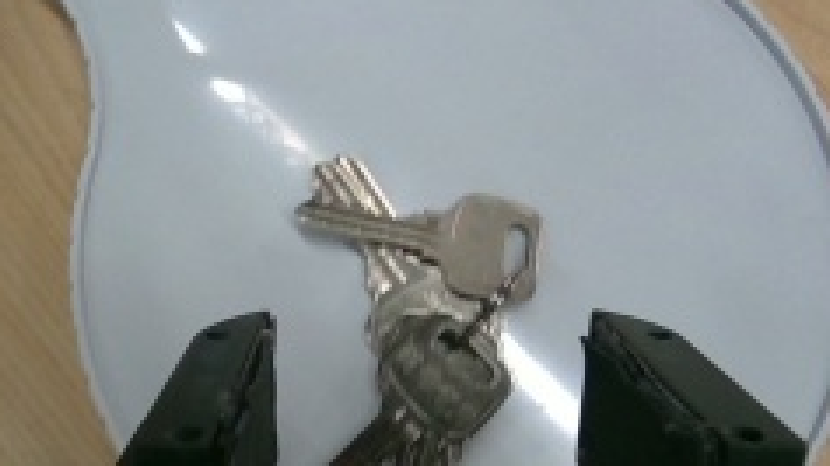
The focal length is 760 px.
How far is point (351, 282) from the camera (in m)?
0.168
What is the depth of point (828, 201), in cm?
16.6
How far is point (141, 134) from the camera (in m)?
0.170
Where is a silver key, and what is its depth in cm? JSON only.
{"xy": [464, 236], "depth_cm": 16.8}
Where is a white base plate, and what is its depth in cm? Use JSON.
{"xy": [509, 50], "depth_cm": 17.4}
